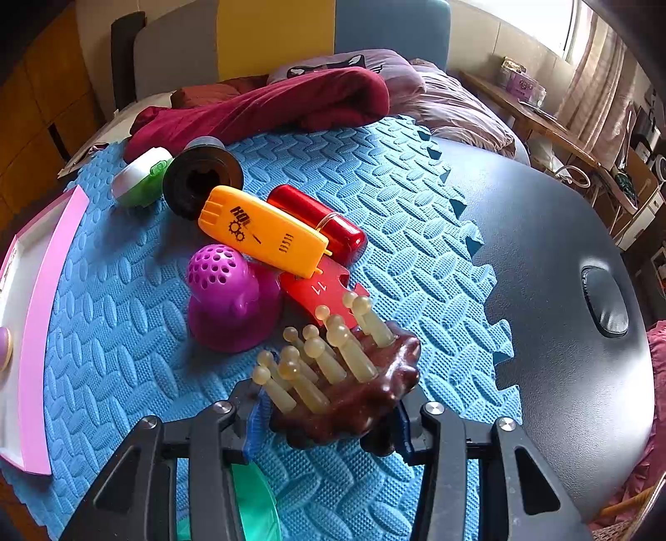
Seen from the camera, point (446,301) lies at a depth of 15.0 centimetres.
A straight line from point (505,359) to point (333,375) would be 12.3 centimetres long.
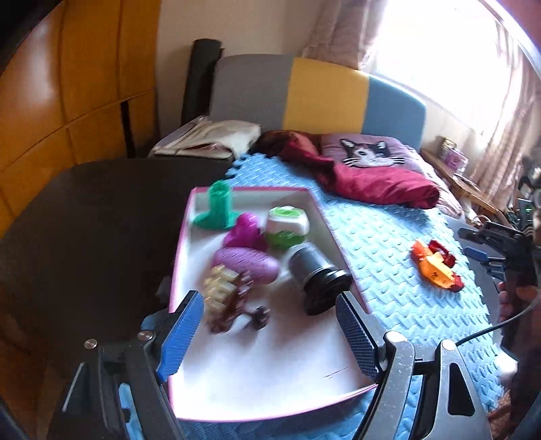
Seen from the camera, point (348,173) lies at a depth of 39.6 centimetres.
A straight line from point (308,142) to point (430,268) would be 58.6 centimetres long.
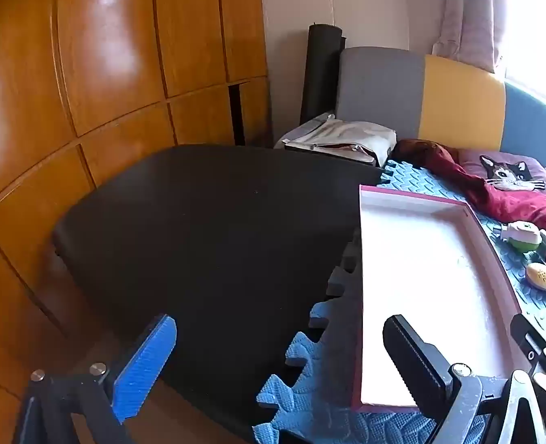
Seen from the camera, point (186,194) lies at a depth of 48.2 centimetres.
A straight line from point (193,78) to point (242,150) would be 54.2 centimetres long.
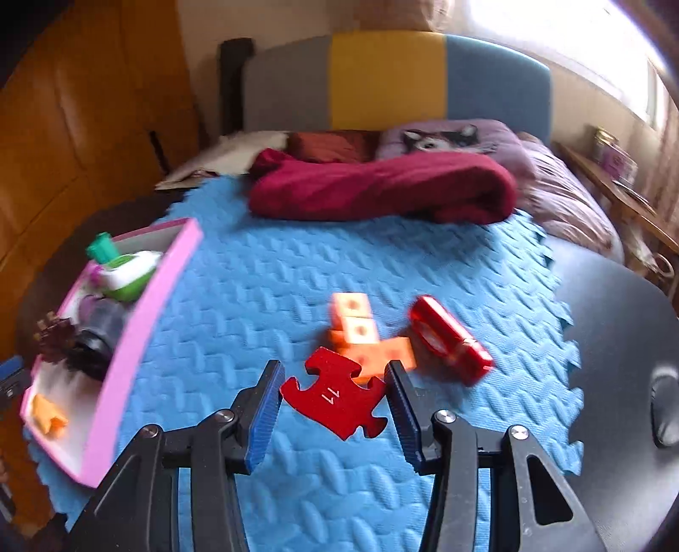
Seen from the camera, point (498,287) lies at a depth of 20.5 centimetres.
A straight line from point (548,287) to point (243,394) would be 28.0 centimetres long.
